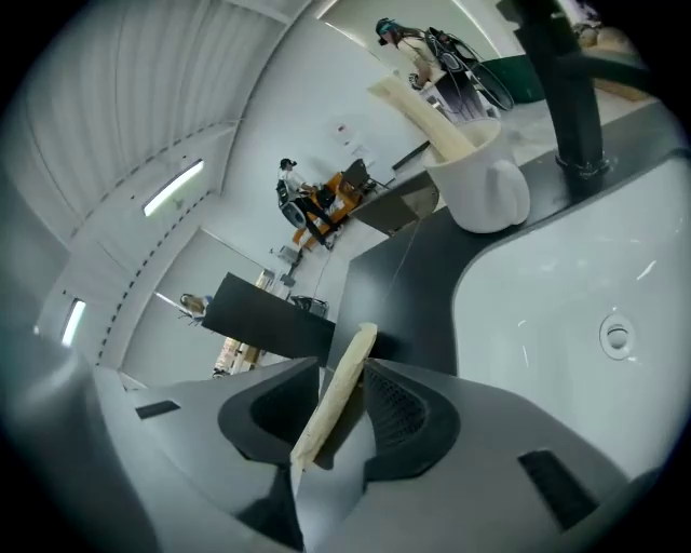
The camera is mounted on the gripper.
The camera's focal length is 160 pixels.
For the log: distance between the spot at (307, 313) and the white cup near (481, 185)?
1: 63cm 2: 131cm 3: 91cm
2

how far away is the white cup near (481, 185) from the camera in this shot
1: 18cm 2: 5cm 3: 10cm
3

How much distance separates the camera from the black counter near (416, 271)?
1: 35cm 2: 20cm
2

Seen from the camera, which is farther off, the spot at (382, 324) or the spot at (236, 350)?
1: the spot at (382, 324) 2: the spot at (236, 350)
2

the depth at the spot at (300, 234)?
1: 757cm 2: 349cm
2

Distance of the spot at (377, 189) from the lens?
1: 118cm 2: 26cm 3: 250cm 4: 55cm
3

Estimate the distance between the camera and the spot at (320, 255).
1: 151cm 2: 305cm
2

